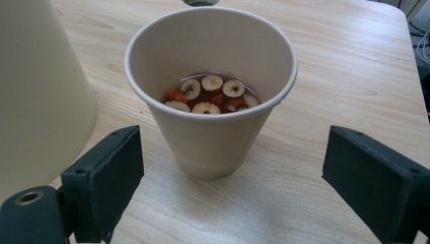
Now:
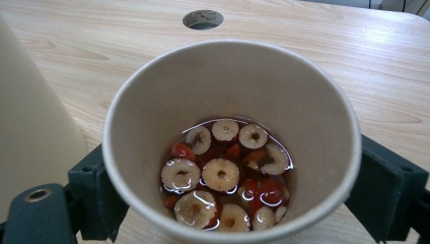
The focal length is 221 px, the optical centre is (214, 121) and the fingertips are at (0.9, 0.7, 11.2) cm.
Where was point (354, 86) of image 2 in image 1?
[329, 64]
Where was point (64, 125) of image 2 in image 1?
[80, 79]
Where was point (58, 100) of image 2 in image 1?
[76, 57]
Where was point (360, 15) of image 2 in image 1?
[344, 3]
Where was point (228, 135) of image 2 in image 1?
[214, 86]
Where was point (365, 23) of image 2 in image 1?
[347, 11]
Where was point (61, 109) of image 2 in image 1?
[79, 65]
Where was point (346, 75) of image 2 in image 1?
[322, 54]
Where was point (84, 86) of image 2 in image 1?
[91, 50]
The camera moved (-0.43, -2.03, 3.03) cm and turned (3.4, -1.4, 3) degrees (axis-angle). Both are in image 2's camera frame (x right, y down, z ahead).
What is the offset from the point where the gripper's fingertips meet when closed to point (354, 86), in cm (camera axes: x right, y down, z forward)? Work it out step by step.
Same point in image 1: (329, 64)
Lens distortion: small
Corrected for the turn = (329, 64) rotated by (-3.4, 1.4, -3) degrees = (331, 71)
Parallax in x = 331 - 354 = -23 px
Pixels from centre = 331 - 214 = 117 px
Depth = (focal length × move right - pixels from centre × move ahead) / parallax = (221 × (-0.43) - 117 × 3.03) / (-23) = (-95.03 - 354.51) / (-23) = -449.54 / (-23) = 19.5 cm
Right of the camera = (x - centre x) × depth / focal length = (354 - 214) × 19.5 / 221 = 12.4 cm
Down from the camera = (y - centre y) × depth / focal length = (86 - 121) × 19.5 / 221 = -3.1 cm
From the fingertips = (right, down, depth) - fingertips = (12.4, -3.1, 19.5) - (0.9, 0.7, 11.2) = (11.5, -3.8, 8.3) cm
Between the fingers? no
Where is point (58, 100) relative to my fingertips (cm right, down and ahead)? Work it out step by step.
Same point in image 1: (76, 57)
Lens distortion: small
Corrected for the turn = (76, 57) rotated by (-3.4, 1.4, -3) degrees = (83, 79)
Parallax in x = 83 - 58 = 25 px
Pixels from centre = 83 - 214 = -131 px
Depth = (focal length × move right - pixels from centre × move ahead) / parallax = (221 × (-0.43) - (-131) × 3.03) / 25 = (-95.03 - (-396.93)) / 25 = 301.9 / 25 = 12.1 cm
Right of the camera = (x - centre x) × depth / focal length = (58 - 214) × 12.1 / 221 = -8.5 cm
Down from the camera = (y - centre y) × depth / focal length = (100 - 121) × 12.1 / 221 = -1.1 cm
From the fingertips = (right, down, depth) - fingertips = (-8.5, -1.1, 12.1) - (0.9, 0.7, 11.2) = (-9.4, -1.8, 0.9) cm
Between the fingers? no
